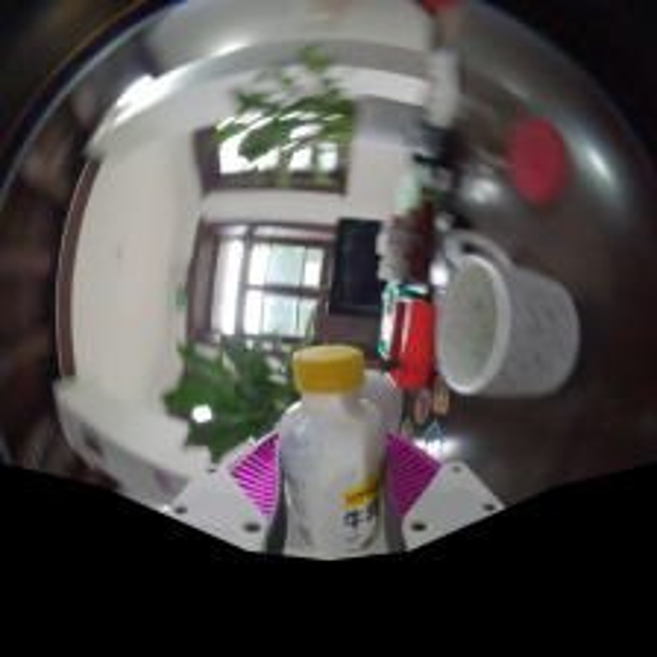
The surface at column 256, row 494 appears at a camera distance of 3.0 inches.
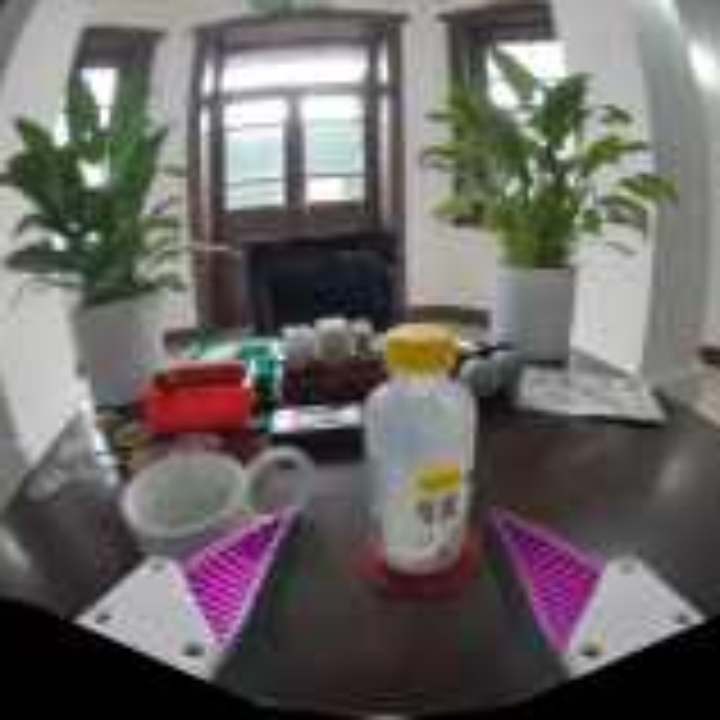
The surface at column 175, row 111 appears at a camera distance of 111.7 inches.
